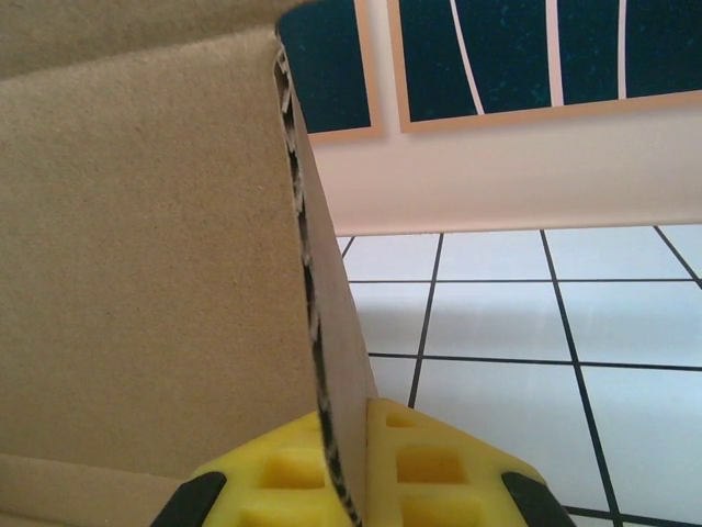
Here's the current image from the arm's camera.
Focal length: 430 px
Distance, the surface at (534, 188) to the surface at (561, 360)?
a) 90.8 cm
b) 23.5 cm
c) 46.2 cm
b
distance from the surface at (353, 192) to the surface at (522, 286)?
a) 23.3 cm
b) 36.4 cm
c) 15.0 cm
a
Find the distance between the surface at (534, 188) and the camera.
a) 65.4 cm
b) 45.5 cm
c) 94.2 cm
b
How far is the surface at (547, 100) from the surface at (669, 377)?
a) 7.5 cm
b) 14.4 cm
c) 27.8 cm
c
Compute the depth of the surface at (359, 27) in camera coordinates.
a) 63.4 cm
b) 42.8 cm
b
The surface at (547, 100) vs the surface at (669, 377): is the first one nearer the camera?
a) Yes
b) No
b
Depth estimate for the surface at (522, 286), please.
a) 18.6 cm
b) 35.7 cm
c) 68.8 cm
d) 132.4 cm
b
